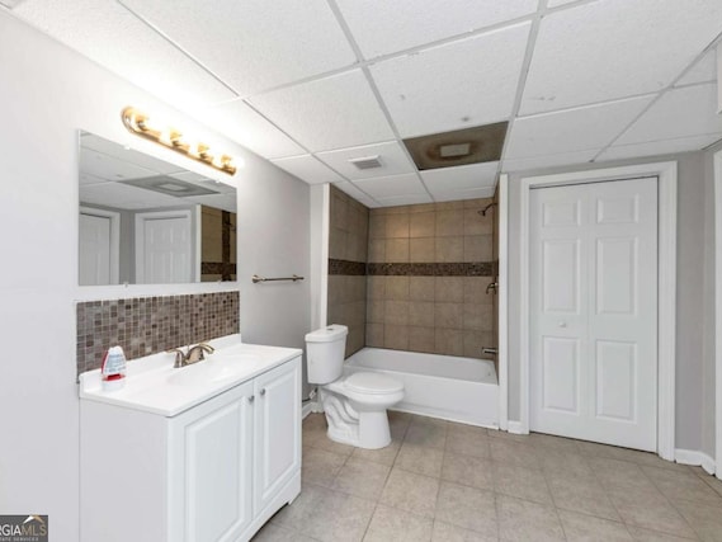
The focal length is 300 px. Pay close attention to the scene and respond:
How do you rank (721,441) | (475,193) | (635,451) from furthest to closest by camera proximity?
(475,193)
(635,451)
(721,441)

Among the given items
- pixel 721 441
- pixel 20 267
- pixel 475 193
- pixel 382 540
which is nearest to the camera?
pixel 20 267

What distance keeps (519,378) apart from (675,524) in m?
1.04

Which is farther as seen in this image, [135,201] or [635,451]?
[635,451]

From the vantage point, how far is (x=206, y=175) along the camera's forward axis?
1.78m

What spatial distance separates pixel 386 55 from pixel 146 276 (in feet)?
4.78

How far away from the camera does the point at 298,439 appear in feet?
5.56

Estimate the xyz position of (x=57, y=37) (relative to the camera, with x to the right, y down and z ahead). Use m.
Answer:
(-1.10, -0.85, 1.15)

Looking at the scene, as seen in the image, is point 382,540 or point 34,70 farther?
point 382,540

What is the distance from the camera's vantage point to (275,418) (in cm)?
154

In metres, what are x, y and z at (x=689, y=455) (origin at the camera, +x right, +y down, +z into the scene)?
(2.22, 1.24, 1.93)

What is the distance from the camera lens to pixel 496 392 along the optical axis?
242cm

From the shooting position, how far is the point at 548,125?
1647mm

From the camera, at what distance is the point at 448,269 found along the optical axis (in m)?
3.41

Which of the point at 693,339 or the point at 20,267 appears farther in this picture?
the point at 693,339

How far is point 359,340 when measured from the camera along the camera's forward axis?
3.47m

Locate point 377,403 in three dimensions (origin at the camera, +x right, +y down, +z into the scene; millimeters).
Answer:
(126, 940, 2133)

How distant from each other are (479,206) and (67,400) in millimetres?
3412

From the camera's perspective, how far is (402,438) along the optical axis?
231 centimetres

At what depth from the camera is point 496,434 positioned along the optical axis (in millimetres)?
2348

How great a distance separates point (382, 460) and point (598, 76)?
7.92 ft

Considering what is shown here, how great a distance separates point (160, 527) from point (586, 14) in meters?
2.22

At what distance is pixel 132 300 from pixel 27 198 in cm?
52
